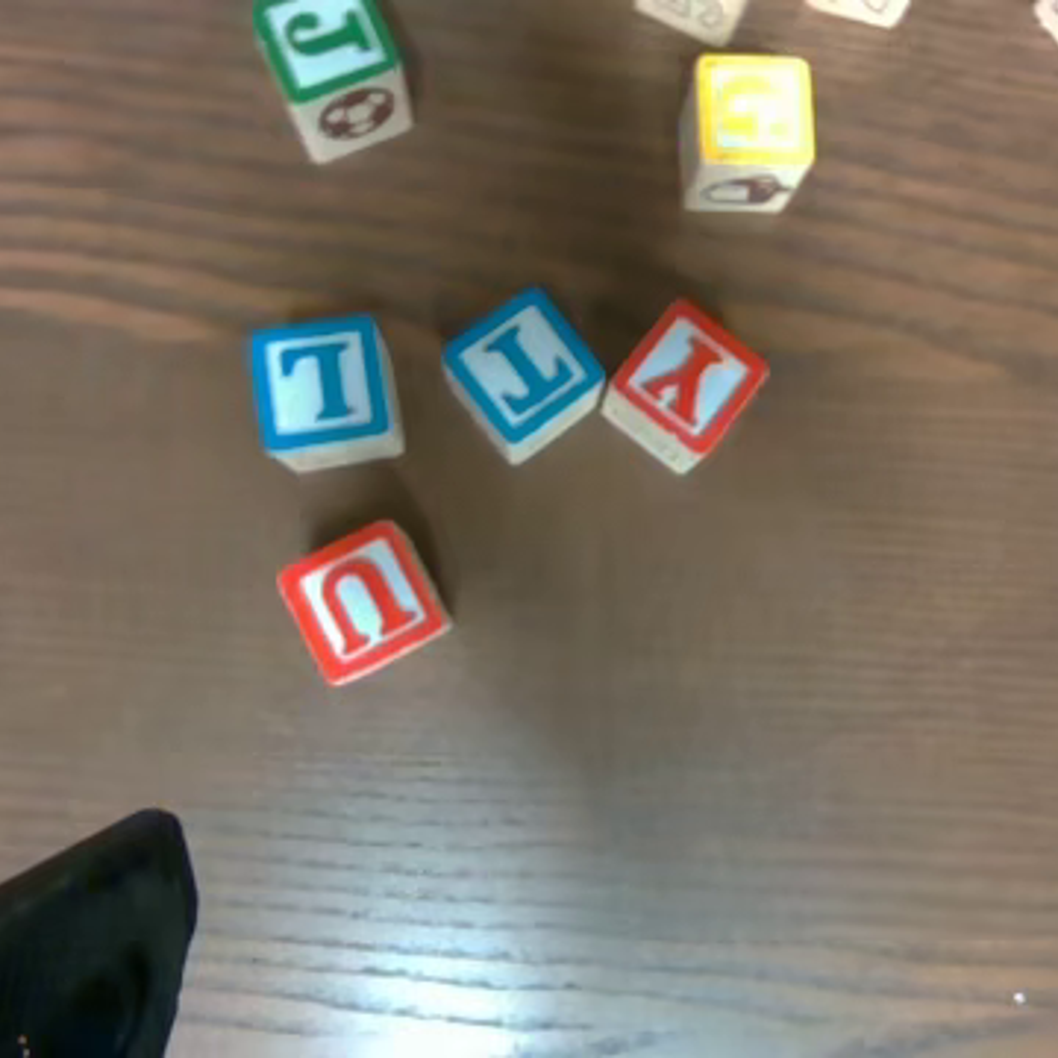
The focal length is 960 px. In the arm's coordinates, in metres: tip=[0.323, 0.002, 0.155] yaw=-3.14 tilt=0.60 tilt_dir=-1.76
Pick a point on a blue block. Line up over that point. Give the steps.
Blue block: pixel (521, 371)
Where the gripper would land: (551, 732)
Error right in the image ≈ -0.011 m
Error up in the image ≈ 0.090 m
Image right, in the arm's axes = (cos(yaw), sin(yaw)) = (cos(-3.14), sin(-3.14)) = (-1.000, -0.002)
Image up, in the arm's axes = (-sin(yaw), cos(yaw)) = (0.002, -1.000)
Move = error right × image right + error up × image up = -0.011 × (-1.000, -0.002) + 0.090 × (0.002, -1.000) = (0.011, -0.090) m
Goal = tip + move = (0.323, 0.002) + (0.011, -0.090) = (0.334, -0.088) m
Length of the move = √(0.011² + (-0.090)²) = 0.091 m
Lined up before the move (within 0.02 m)? 0.091 ≥ 0.02, so no
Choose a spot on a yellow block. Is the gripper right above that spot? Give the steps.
Yellow block: pixel (750, 130)
Where the gripper would land: (551, 732)
Error right in the image ≈ 0.046 m
Error up in the image ≈ 0.156 m
Image right, in the arm's axes = (cos(yaw), sin(yaw)) = (cos(-3.14), sin(-3.14)) = (-1.000, -0.002)
Image up, in the arm's axes = (-sin(yaw), cos(yaw)) = (0.002, -1.000)
Move = error right × image right + error up × image up = 0.046 × (-1.000, -0.002) + 0.156 × (0.002, -1.000) = (-0.046, -0.156) m
Goal = tip + move = (0.323, 0.002) + (-0.046, -0.156) = (0.277, -0.154) m
Length of the move = √((-0.046)² + (-0.156)²) = 0.163 m
Lined up (within 0.02 m)? 0.163 ≥ 0.02, so no
